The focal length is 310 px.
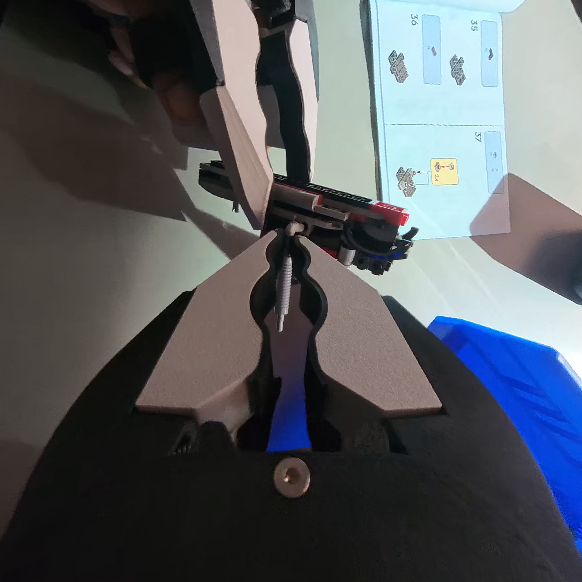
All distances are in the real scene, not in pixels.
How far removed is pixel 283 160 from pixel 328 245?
0.109 m

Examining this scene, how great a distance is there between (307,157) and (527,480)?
164 millimetres

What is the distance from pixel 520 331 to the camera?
290 millimetres

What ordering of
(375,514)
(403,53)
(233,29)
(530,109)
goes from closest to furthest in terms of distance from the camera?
(375,514) → (233,29) → (403,53) → (530,109)

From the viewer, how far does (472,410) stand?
0.068 m

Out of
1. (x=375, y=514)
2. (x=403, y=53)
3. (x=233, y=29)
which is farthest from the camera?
(x=403, y=53)

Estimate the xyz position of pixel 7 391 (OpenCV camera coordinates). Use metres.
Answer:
(-0.182, 0.063, 0.206)

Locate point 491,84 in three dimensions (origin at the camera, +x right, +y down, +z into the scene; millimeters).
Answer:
(179, -185, 259)

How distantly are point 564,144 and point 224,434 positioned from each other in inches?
15.33

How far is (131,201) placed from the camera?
0.688 feet

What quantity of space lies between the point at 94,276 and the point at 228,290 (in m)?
0.160

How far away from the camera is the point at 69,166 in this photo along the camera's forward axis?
0.654 ft

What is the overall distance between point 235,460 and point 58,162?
0.232m

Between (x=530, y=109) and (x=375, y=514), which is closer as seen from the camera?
(x=375, y=514)

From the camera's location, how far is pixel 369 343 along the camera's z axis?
8.2 centimetres

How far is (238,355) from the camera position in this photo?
0.254 ft

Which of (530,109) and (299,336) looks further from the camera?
(530,109)

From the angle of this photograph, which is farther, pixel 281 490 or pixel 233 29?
pixel 233 29

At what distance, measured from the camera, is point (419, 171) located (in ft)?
0.830

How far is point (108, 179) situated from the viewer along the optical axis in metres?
0.205

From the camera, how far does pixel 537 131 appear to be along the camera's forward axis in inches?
10.82

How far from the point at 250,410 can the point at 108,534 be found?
0.110ft

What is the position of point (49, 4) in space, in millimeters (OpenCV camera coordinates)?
(-158, -187, 187)
